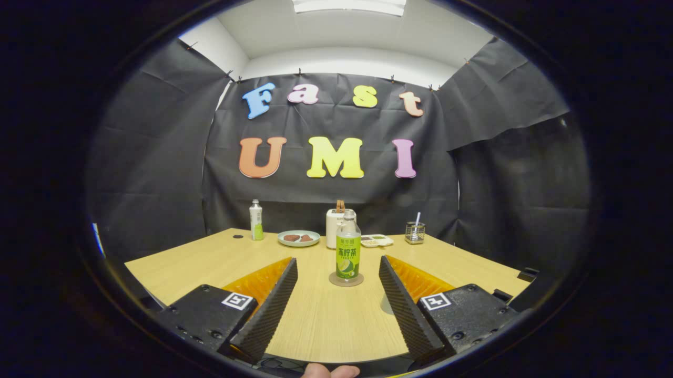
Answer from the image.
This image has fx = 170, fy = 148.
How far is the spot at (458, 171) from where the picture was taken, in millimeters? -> Approximately 1008 mm.
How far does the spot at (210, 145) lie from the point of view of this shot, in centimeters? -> Looks like 82.7 cm.
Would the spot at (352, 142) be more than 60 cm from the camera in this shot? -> yes
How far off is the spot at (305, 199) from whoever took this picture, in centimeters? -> The depth is 94.5 cm.
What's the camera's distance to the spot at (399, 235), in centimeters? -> That's 88.5 cm.
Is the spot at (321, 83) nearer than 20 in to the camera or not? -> no
